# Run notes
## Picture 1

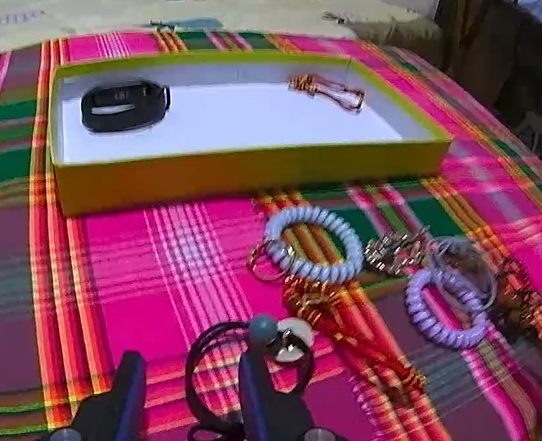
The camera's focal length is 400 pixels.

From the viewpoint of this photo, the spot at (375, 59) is 19.9 inches away.
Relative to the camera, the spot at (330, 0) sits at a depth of 47.0 inches.
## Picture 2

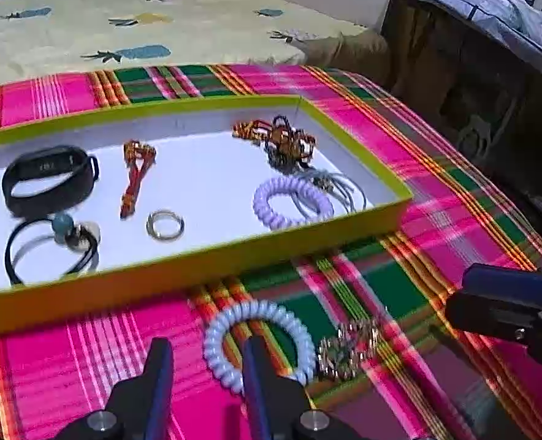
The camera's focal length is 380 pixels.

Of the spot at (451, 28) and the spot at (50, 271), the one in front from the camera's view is the spot at (50, 271).
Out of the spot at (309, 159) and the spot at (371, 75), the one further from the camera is the spot at (371, 75).
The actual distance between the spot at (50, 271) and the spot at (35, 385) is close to 2.6 inches.
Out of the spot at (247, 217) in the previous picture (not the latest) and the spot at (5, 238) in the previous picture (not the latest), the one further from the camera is the spot at (247, 217) in the previous picture (not the latest).
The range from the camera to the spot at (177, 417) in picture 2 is 5.6 inches.
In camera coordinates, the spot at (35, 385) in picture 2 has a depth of 5.1 inches.
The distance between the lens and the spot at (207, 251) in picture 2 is 6.9 inches.
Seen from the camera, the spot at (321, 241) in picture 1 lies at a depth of 8.9 inches.
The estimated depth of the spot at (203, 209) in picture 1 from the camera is 8.7 inches.
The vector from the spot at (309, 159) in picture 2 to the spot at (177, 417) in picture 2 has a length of 9.3 inches.
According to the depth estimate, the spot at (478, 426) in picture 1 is 6.2 inches from the camera.
